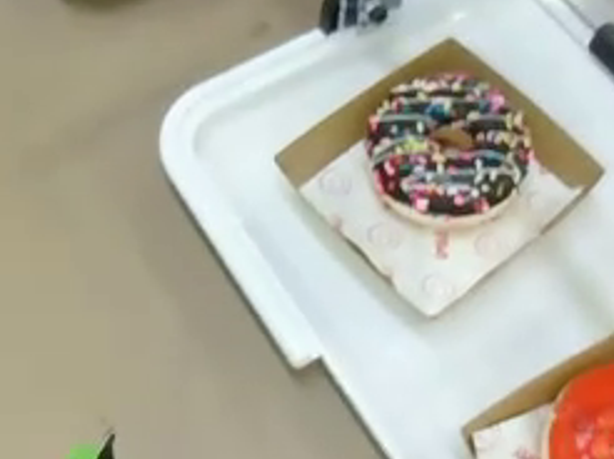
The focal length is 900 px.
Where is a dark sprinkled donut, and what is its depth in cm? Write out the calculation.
Location: (445, 143)
Opposite edges: (369, 161), (527, 135)
Apparent span = √((527 - 369)² + (161 - 135)²) = 160 px
Physical span ≈ 9.0 cm
Distance from the camera = focal length × physical span / apparent span = 900 × 9.0 / 160 = 50.6 cm
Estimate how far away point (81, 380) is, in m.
0.464
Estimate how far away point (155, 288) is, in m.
0.493
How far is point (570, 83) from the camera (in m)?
0.568
